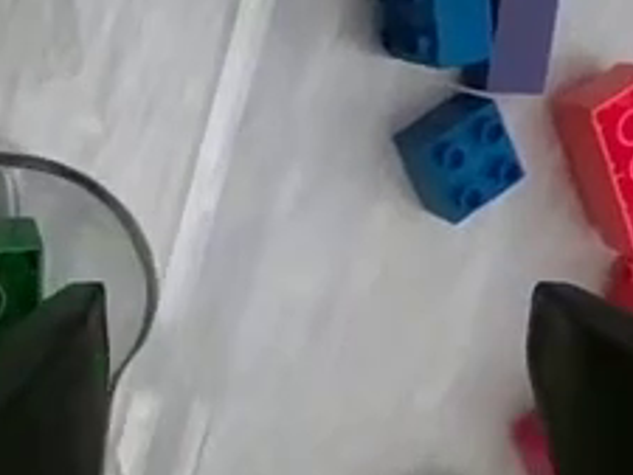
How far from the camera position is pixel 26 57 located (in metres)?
0.261

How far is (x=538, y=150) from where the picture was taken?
13.84 inches

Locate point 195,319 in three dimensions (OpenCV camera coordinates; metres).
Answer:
(-0.042, 0.027, 0.309)

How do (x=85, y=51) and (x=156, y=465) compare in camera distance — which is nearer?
(x=85, y=51)

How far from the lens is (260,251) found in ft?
1.026

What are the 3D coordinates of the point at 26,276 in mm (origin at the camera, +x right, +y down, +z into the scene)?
(-76, 10, 232)

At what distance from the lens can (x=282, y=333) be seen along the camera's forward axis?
0.326m

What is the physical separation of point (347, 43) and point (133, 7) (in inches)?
2.93

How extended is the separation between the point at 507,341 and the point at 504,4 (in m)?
0.134

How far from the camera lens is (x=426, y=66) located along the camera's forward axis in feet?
0.962

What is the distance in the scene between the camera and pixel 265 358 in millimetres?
325

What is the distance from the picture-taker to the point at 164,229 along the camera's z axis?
0.968 feet

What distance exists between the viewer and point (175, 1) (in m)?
0.276

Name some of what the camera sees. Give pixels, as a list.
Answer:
- clear tray (82, 220)

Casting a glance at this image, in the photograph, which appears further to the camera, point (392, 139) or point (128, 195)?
point (392, 139)

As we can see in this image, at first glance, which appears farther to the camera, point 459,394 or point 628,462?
point 459,394

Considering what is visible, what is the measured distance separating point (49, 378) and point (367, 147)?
24.6 centimetres
